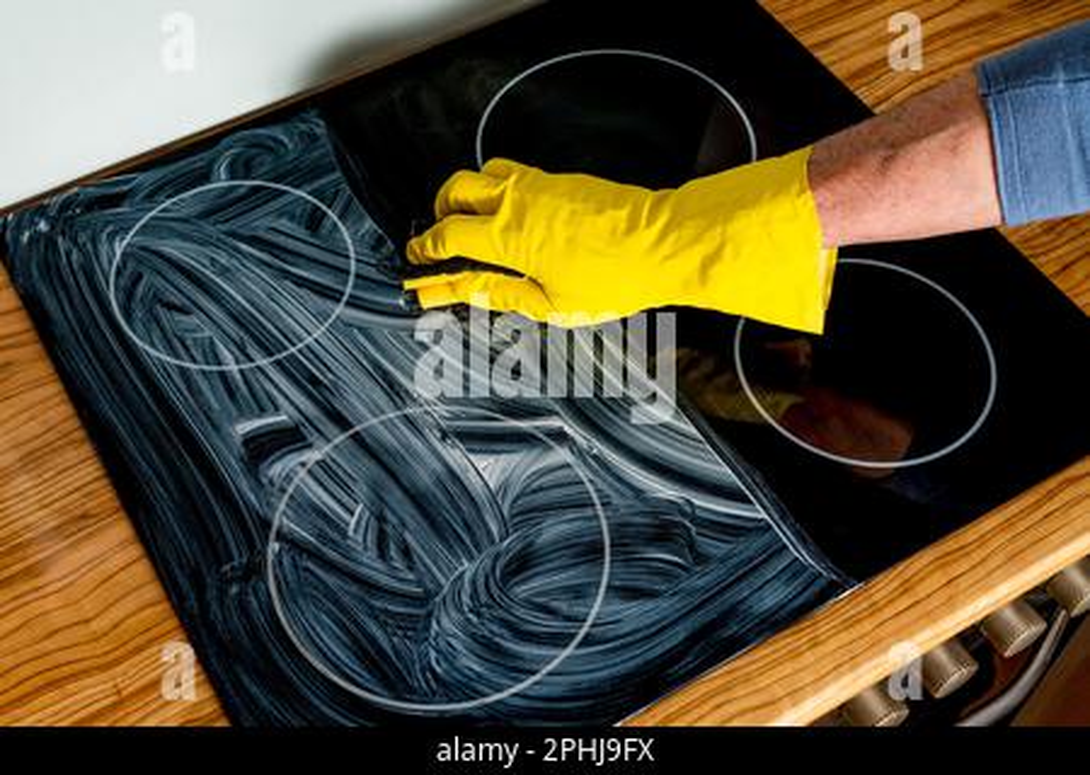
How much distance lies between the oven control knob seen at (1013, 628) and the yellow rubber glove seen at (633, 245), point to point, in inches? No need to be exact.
Around 13 inches
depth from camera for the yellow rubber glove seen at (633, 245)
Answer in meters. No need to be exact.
Around 1.04 meters
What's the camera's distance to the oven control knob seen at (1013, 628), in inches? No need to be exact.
Around 41 inches
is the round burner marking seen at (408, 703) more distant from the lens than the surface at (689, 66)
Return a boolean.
False
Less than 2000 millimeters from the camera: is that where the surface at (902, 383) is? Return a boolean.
True
